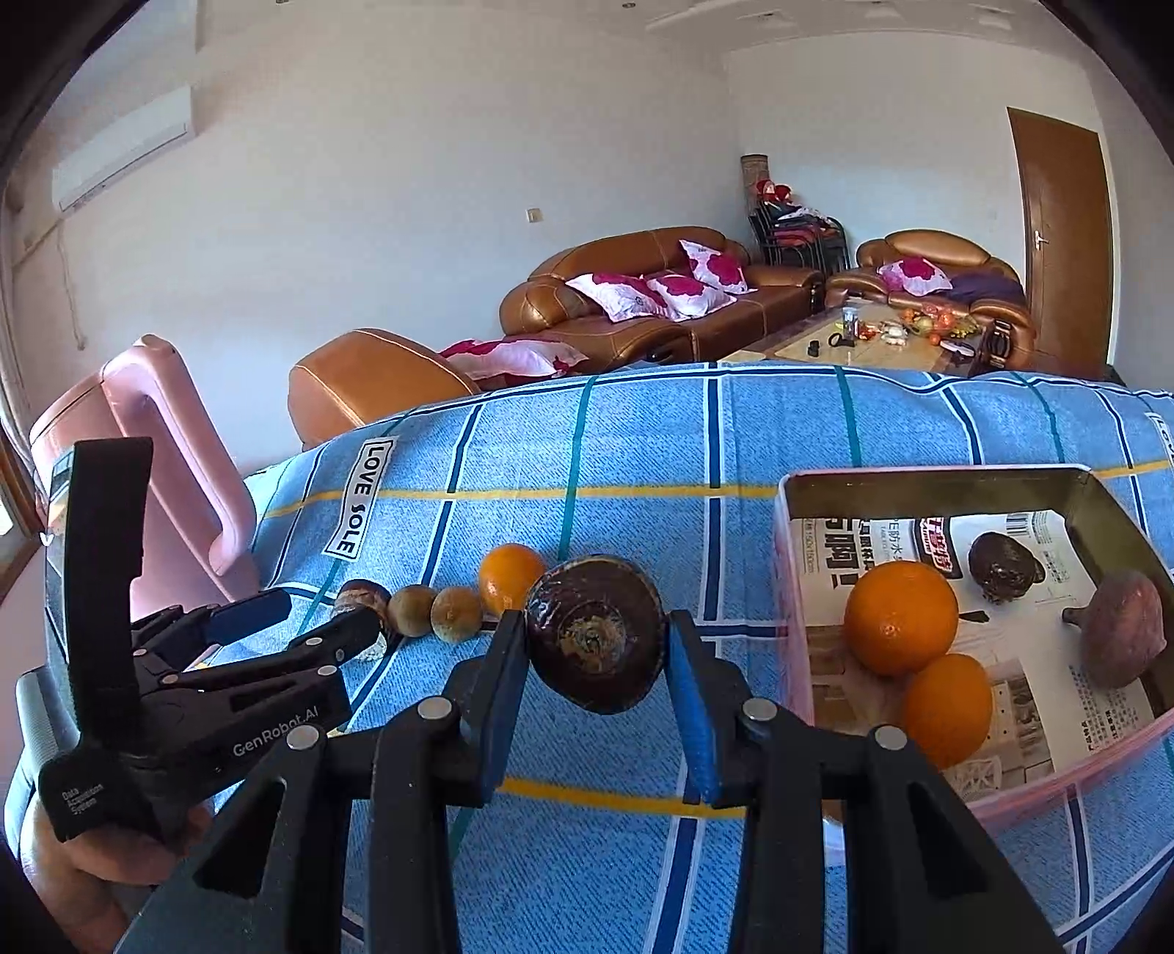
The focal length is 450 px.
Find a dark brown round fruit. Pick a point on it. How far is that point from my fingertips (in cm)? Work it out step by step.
Where the fingertips would meet: at (595, 629), depth ≈ 12.9 cm
Dark brown round fruit: at (593, 610), depth ≈ 10.8 cm
Forward = object depth - fingertip depth = 10.8 - 12.9 = -2.1 cm
Right of the fingertips ≈ -0.1 cm
Down from the fingertips ≈ -1.1 cm
Straight-line distance = sqrt(forward^2 + right^2 + down^2) = sqrt((-2.1)^2 + (-0.1)^2 + (-1.1)^2) = 2.4 cm
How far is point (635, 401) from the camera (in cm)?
26.3
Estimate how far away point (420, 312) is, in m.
2.04
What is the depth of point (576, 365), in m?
1.52
